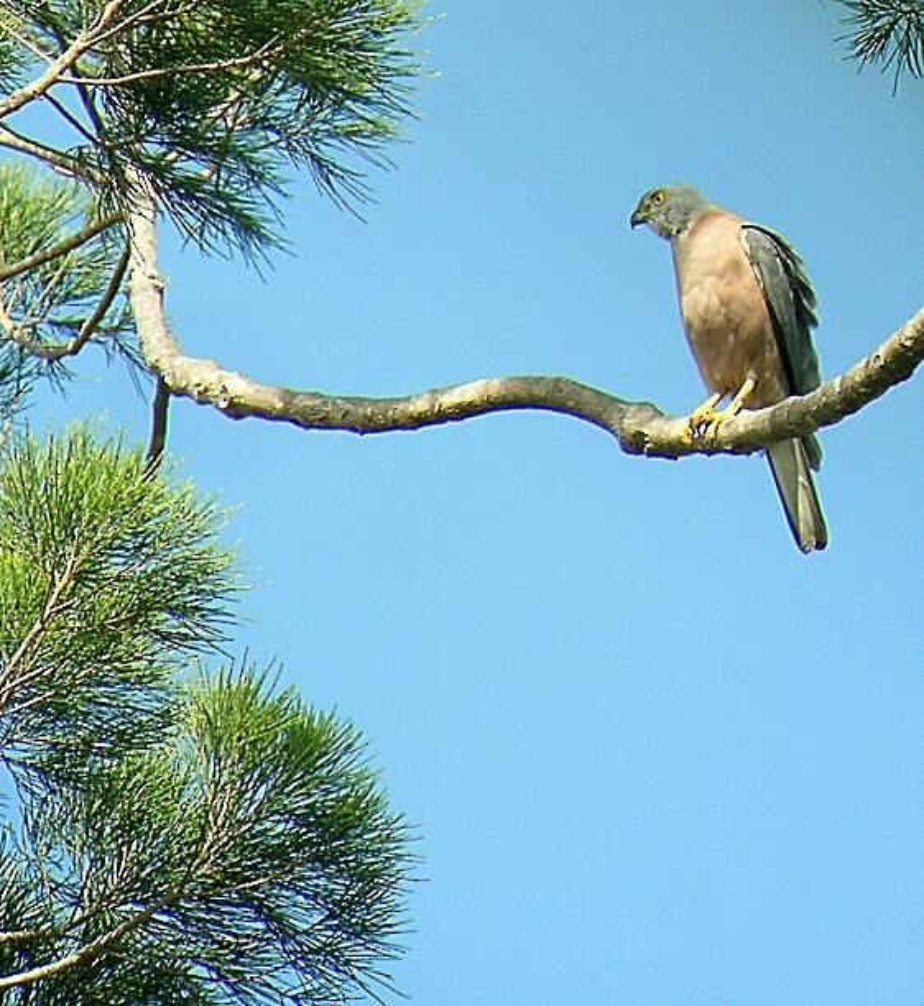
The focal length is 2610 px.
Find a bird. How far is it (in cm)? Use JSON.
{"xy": [745, 329], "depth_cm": 217.8}
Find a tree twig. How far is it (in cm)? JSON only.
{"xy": [158, 428], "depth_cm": 211.9}
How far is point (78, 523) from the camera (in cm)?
183.9
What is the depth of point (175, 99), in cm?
182.7
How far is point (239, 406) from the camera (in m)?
1.91
